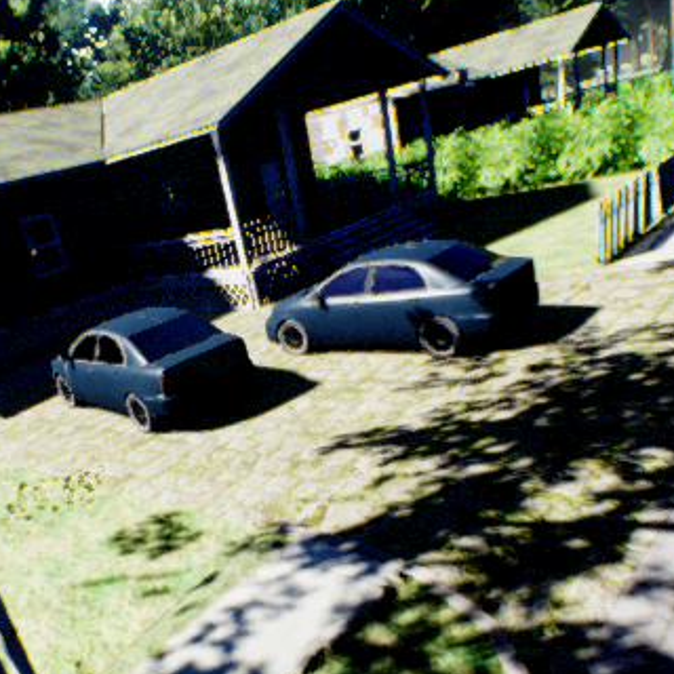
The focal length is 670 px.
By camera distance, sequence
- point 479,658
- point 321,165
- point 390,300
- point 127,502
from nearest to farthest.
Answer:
1. point 479,658
2. point 127,502
3. point 390,300
4. point 321,165

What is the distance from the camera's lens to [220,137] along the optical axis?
55.3ft

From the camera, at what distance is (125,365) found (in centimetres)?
1049

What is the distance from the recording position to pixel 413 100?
40828 mm

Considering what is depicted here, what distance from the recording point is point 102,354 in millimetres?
11111

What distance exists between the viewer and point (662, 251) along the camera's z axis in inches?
584

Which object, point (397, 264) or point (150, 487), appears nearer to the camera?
point (150, 487)

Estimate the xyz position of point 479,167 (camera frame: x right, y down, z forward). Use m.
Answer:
(5.38, -6.48, 29.80)

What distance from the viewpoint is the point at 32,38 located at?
6187cm

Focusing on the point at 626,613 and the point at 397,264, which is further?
the point at 397,264

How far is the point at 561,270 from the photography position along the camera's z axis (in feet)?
50.5

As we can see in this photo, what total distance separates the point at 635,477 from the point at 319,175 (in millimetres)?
27802

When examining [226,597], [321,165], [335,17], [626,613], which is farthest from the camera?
[321,165]

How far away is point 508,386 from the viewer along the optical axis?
9.73 metres

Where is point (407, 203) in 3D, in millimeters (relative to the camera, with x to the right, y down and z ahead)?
(2090, -4152, 23676)

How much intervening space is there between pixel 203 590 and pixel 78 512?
10.1 ft

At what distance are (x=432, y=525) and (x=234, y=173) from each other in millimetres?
19789

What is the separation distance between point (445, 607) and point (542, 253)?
1317 cm

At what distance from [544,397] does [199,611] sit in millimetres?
5398

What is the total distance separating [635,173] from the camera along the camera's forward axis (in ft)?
85.7

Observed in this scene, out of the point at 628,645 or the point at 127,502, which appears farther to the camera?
the point at 127,502

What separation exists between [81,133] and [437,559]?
62.5 ft

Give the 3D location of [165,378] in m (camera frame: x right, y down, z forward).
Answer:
(-2.59, 0.63, 9.87)
